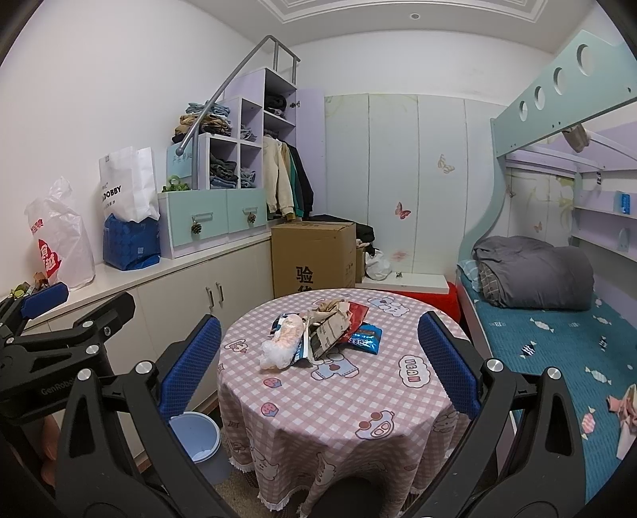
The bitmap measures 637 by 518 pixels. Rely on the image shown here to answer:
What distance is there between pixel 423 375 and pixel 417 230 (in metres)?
1.604

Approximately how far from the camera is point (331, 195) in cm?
200.9

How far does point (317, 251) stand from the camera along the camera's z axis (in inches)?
53.99

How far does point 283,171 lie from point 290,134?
1.853 ft

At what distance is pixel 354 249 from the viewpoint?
1.556 metres

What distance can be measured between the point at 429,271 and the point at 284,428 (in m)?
1.828

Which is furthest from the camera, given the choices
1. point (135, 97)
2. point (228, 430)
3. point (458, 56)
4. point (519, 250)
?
point (458, 56)

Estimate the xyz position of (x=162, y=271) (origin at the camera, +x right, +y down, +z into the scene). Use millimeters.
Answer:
(-595, 97, 789)

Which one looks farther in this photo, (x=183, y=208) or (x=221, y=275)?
(x=221, y=275)

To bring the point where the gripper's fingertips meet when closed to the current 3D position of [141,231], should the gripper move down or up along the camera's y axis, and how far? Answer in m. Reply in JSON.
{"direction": "up", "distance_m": 0.094}

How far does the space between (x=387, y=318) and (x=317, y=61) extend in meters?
2.246

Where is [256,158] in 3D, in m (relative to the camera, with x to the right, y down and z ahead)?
(-0.419, -0.577, 1.525)

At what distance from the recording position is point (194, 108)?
1137 mm

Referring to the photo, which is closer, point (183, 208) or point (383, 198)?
point (183, 208)

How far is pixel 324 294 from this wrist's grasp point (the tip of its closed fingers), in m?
0.651

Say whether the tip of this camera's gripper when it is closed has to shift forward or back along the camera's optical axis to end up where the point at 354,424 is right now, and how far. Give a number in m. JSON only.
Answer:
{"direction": "forward", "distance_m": 0.155}

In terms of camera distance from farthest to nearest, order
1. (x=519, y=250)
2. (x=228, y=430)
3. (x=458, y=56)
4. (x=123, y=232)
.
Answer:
(x=458, y=56), (x=519, y=250), (x=123, y=232), (x=228, y=430)

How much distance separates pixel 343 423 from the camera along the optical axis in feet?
0.944

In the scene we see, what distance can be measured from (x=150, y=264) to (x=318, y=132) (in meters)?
1.591

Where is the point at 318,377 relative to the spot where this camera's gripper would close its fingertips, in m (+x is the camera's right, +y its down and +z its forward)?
(-0.004, 0.199, 0.267)

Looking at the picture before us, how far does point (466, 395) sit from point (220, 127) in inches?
56.40

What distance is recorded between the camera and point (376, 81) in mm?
1688

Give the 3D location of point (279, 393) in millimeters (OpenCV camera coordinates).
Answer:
(-68, 246, 353)

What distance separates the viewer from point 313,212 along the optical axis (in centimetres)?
201.5

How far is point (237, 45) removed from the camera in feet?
4.945

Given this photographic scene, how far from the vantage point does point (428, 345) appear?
101 mm

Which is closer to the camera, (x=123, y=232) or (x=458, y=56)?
(x=123, y=232)
